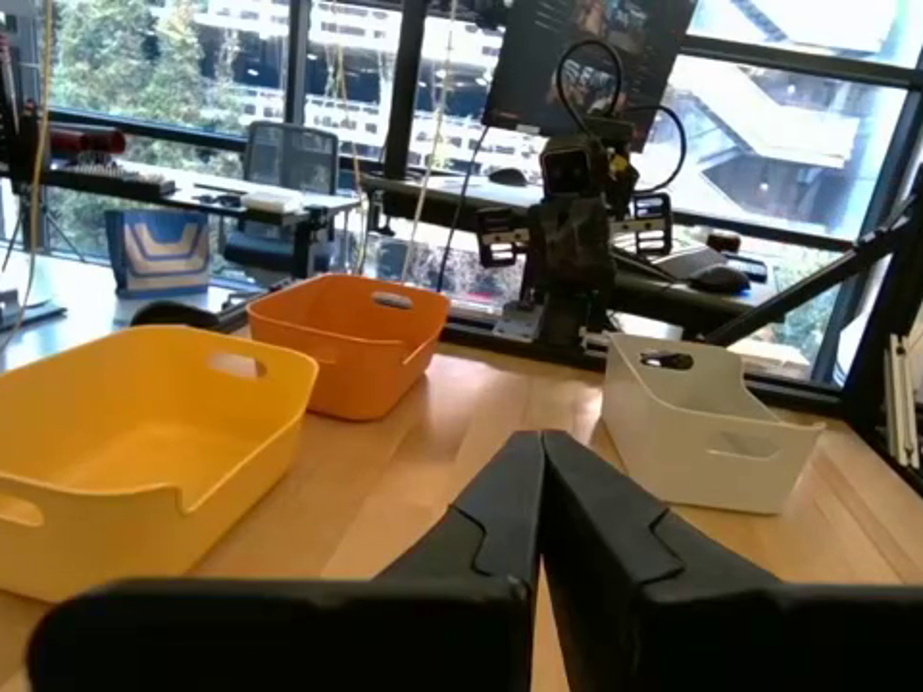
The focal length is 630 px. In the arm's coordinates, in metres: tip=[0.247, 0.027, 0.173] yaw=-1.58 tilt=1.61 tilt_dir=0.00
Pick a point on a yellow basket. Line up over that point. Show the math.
Yellow basket: pixel (87, 464)
Spot straight below the gripper: below the image
Gap right in the image ≈ -0.239 m
Gap up in the image ≈ 0.258 m
Image right, in the arm's axes = (cos(yaw), sin(yaw)) = (cos(-1.58), sin(-1.58)) = (-0.009, -1.000)
Image up, in the arm's axes = (-sin(yaw), cos(yaw)) = (1.000, -0.009)
Move = gap right × image right + gap up × image up = -0.239 × (-0.009, -1.000) + 0.258 × (1.000, -0.009) = (0.260, 0.237) m
Target = tip + move = (0.247, 0.027) + (0.260, 0.237) = (0.507, 0.264) m
Distance to move = √(0.260² + 0.237²) = 0.352 m
Lined up already (within 0.02 m)? 0.352 ≥ 0.02, so no
